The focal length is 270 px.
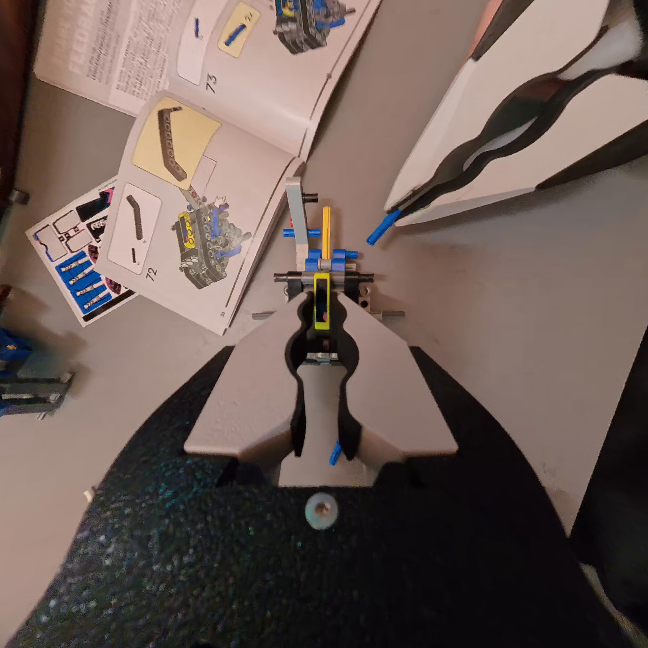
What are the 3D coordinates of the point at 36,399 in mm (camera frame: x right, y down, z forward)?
(-201, 53, 190)

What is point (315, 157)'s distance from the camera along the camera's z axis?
0.189 m

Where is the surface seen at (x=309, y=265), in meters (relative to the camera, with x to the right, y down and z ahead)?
(-0.009, -0.036, 0.166)

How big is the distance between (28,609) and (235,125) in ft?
1.297

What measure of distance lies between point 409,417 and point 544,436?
0.192 m

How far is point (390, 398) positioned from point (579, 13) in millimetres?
147

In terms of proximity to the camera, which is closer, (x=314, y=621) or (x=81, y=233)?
(x=314, y=621)

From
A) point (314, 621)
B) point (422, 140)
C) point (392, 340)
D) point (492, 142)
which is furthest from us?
point (492, 142)

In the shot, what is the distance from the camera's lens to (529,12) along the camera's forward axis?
0.096m

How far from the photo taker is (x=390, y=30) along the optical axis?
7.17 inches

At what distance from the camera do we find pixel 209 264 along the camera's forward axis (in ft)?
0.611

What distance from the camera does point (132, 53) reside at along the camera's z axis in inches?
7.23

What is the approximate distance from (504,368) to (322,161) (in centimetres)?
19.4

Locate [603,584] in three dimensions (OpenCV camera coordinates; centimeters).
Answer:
(22.0, 20.5, 21.3)

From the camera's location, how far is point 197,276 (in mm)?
189

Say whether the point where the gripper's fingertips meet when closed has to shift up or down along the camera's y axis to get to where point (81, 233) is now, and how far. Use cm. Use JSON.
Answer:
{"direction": "up", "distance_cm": 5.1}

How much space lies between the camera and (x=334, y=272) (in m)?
0.158

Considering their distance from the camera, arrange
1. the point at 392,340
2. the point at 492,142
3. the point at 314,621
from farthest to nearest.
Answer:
the point at 492,142, the point at 392,340, the point at 314,621

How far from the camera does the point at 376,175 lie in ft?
0.618

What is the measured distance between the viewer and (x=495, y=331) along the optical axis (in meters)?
0.193

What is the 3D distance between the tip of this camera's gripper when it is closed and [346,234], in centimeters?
6.4

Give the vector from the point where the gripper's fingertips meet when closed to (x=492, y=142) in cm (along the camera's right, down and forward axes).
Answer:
(11.0, -10.4, 2.5)

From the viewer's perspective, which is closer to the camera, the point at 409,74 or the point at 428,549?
the point at 428,549

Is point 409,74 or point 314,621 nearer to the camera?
point 314,621

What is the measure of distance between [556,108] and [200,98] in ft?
0.659

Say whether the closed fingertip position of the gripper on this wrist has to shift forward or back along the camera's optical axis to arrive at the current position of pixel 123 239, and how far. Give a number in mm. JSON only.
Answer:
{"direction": "forward", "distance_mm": 36}

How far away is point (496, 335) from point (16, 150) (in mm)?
364
